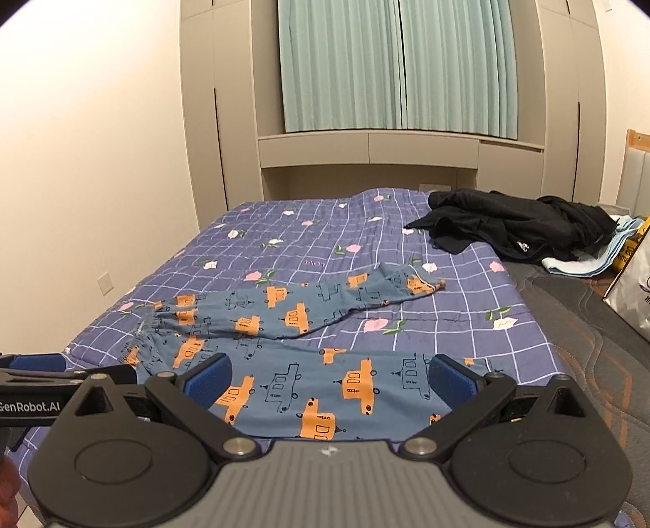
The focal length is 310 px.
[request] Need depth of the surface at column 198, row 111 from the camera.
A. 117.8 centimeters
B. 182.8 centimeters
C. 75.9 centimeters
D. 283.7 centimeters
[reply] B
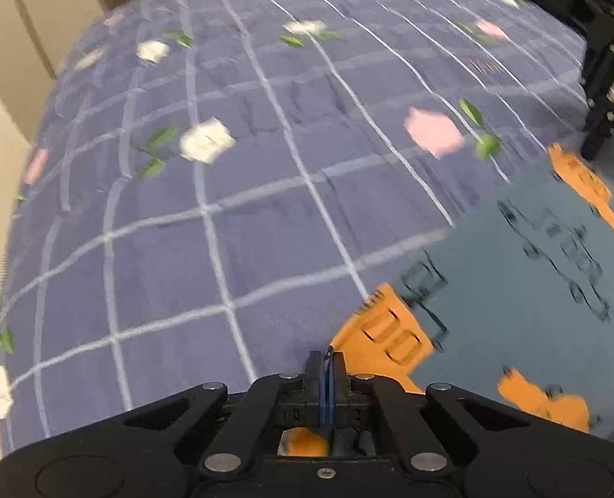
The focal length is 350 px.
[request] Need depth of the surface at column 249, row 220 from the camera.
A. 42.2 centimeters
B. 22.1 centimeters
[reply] B
